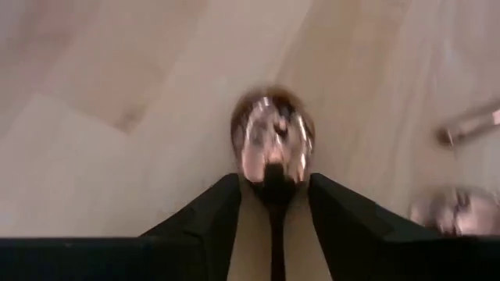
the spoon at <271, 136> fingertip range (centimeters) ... 3
